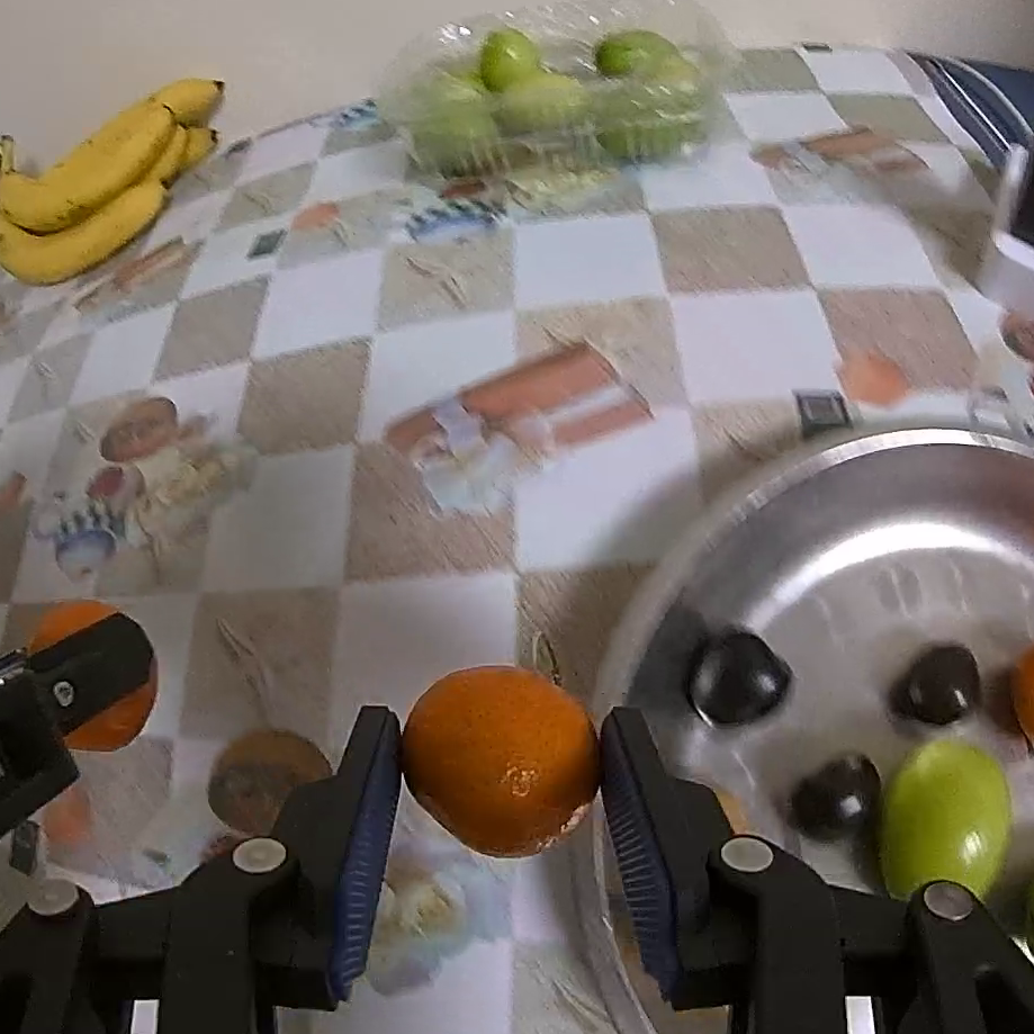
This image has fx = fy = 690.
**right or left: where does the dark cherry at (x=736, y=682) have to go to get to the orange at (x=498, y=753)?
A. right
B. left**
B

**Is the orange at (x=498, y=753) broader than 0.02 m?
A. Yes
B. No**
A

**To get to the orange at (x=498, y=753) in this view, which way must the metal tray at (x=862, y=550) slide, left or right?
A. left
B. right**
A

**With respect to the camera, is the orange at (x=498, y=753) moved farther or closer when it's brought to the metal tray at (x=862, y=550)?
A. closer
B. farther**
B

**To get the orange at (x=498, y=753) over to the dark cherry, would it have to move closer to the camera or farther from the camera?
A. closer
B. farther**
B

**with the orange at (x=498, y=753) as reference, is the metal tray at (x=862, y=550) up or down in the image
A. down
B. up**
B

